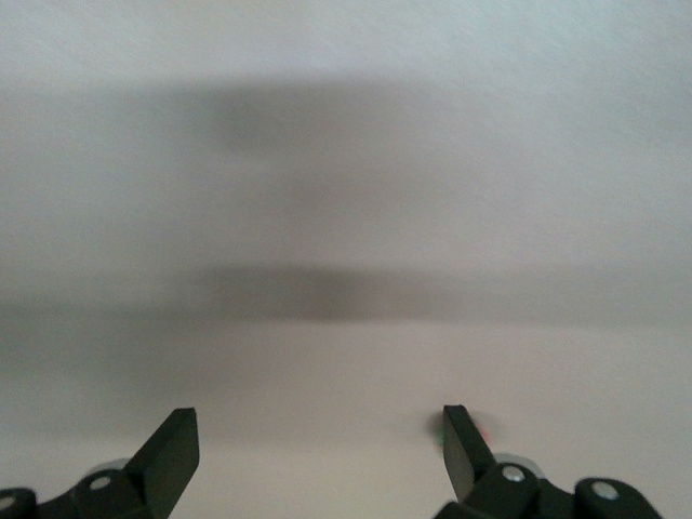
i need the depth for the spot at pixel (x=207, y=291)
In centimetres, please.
25.6 cm
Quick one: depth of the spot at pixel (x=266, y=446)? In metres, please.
0.311 m
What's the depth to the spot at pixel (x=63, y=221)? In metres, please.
0.244 m
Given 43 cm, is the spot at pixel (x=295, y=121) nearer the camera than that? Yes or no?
yes
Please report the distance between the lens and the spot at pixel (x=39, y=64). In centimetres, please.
20.6 cm
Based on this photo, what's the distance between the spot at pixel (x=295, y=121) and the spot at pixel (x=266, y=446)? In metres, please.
0.235 m
